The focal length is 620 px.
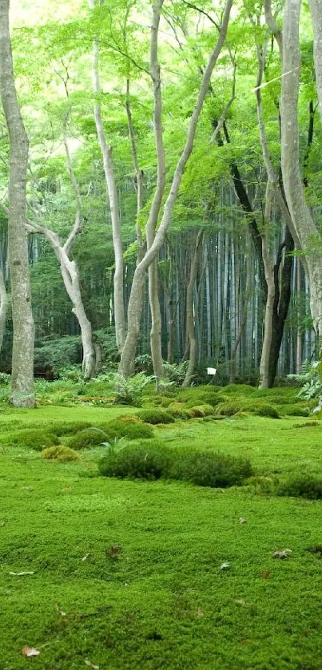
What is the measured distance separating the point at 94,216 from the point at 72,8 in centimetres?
634

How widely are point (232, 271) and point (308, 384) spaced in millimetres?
13344

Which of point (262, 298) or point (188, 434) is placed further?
point (262, 298)

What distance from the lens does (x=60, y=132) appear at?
52.9 feet

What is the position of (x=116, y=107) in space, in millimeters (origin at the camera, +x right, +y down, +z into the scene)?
(-916, -4661, 12703)

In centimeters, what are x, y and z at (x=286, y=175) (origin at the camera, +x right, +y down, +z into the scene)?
(147, -188, 729)

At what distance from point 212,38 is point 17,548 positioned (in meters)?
9.86

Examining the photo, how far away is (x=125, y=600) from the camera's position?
1.91 meters

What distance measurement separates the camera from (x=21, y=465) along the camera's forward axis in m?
3.85

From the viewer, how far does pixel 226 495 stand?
312 cm

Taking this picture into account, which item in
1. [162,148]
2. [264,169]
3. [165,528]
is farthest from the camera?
[264,169]

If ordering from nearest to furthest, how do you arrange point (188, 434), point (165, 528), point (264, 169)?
point (165, 528) → point (188, 434) → point (264, 169)

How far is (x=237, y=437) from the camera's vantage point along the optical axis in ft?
16.6

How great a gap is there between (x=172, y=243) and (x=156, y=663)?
16.5 meters

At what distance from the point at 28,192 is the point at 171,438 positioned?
14818 mm

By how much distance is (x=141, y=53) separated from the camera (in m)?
10.7

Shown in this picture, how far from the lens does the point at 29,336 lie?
7.64m

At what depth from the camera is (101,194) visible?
1903 centimetres

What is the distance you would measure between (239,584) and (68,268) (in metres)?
14.2

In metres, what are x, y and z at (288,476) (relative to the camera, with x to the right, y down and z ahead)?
(0.70, 0.78, 3.40)

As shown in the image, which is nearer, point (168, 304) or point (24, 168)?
point (24, 168)

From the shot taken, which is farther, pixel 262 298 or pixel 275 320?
pixel 262 298

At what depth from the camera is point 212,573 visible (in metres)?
2.11
